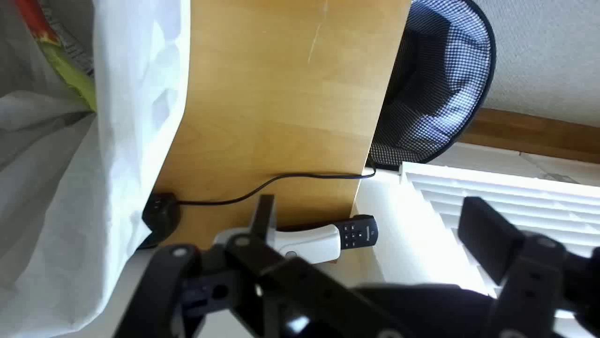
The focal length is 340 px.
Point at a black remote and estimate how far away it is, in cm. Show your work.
Position in the image: (359, 233)
Edge pixels: (340, 238), (377, 226)
Apparent size = √((377 - 340)² + (238 - 226)²) = 39 px
Actual size ≈ 5.8 cm
Depth = focal length · actual size / apparent size = 340 · 5.8 / 39 = 50.6 cm
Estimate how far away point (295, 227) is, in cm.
50.3
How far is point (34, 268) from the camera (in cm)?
18.9
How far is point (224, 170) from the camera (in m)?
0.460
